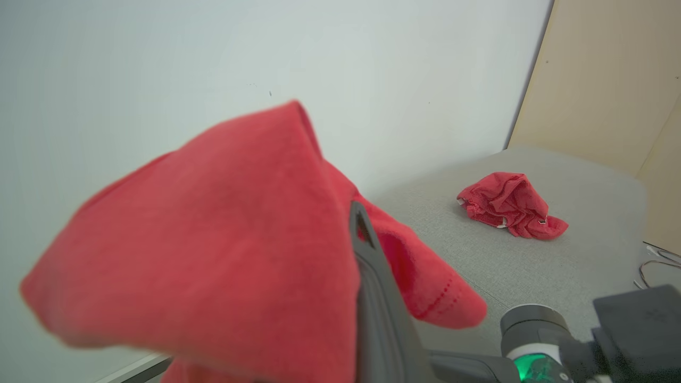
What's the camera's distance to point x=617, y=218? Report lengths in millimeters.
603 millimeters

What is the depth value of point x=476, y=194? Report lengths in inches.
21.5 inches

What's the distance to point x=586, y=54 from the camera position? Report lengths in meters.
0.981 meters

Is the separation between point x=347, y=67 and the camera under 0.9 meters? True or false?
true

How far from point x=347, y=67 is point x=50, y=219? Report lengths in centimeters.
58.1 centimeters

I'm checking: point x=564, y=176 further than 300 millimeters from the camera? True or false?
true

